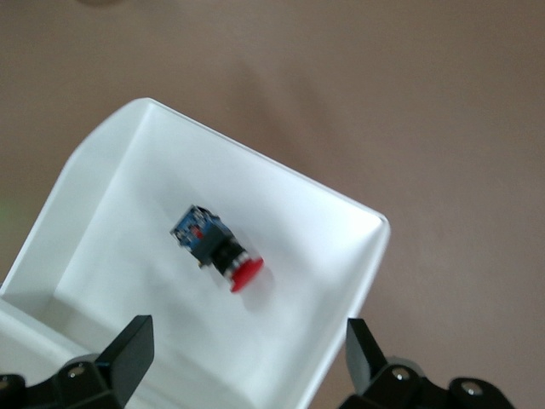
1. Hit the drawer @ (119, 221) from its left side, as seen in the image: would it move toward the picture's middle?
yes
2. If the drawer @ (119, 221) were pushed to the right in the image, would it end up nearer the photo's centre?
yes
